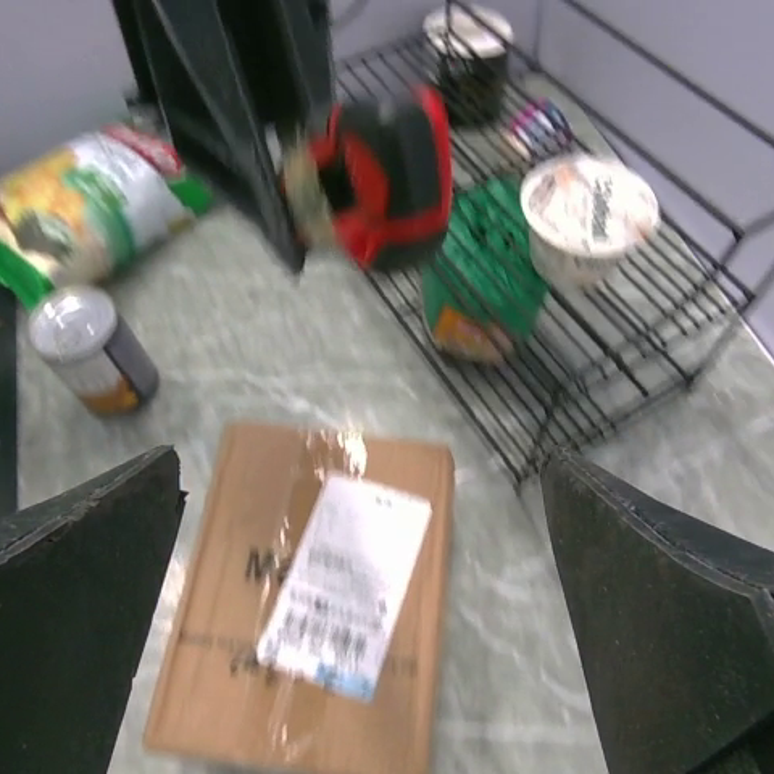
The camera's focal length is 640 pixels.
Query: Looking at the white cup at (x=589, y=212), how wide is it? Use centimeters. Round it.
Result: about 9 cm
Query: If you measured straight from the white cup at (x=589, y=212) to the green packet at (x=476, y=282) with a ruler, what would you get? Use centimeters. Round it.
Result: about 10 cm
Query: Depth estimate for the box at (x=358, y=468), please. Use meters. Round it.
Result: about 0.45 m
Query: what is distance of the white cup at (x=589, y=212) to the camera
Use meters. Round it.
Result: about 0.45 m
